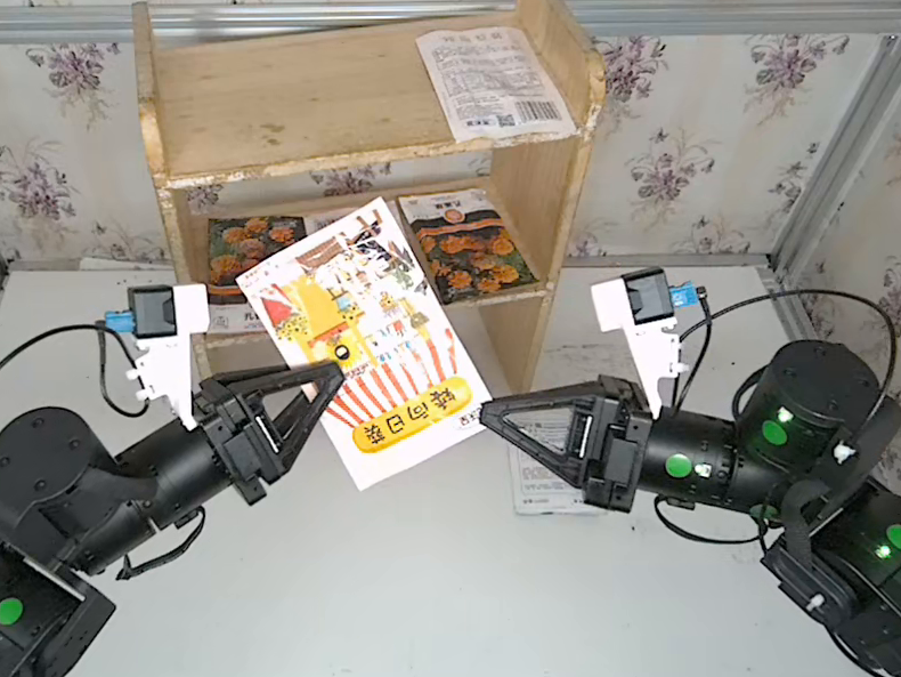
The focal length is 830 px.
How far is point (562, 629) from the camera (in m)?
0.89
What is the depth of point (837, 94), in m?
1.05
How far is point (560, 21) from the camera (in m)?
0.77
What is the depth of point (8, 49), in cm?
100.9
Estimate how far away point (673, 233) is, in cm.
125.1
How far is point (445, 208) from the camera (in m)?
0.98
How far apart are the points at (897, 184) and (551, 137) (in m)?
0.58
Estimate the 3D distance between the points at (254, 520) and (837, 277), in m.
0.87
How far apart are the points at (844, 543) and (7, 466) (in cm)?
46.6
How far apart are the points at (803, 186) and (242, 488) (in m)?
1.01
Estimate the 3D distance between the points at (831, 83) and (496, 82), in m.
0.55
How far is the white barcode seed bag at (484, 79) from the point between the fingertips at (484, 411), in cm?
36.6
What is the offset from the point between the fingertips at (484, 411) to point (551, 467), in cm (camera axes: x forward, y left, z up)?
-2.0, -4.1, -3.5
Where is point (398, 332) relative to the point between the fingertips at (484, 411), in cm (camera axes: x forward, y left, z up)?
-0.4, 5.8, 5.3
